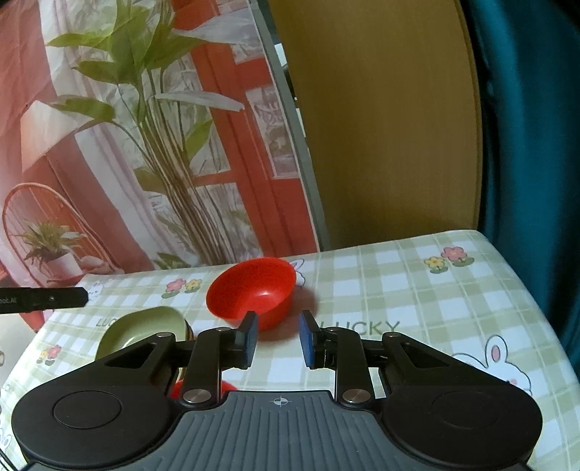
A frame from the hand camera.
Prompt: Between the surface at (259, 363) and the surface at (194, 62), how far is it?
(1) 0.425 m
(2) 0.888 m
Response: (1)

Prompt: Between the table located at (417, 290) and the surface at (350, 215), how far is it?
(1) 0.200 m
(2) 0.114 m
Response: (1)

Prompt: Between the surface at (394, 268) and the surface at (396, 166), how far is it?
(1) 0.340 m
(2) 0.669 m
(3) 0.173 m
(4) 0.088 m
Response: (3)

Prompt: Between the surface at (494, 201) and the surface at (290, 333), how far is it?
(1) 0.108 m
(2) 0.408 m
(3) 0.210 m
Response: (2)

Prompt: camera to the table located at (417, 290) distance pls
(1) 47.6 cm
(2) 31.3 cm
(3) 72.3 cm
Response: (2)

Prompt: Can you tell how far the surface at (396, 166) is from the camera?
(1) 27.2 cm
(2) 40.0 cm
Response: (2)

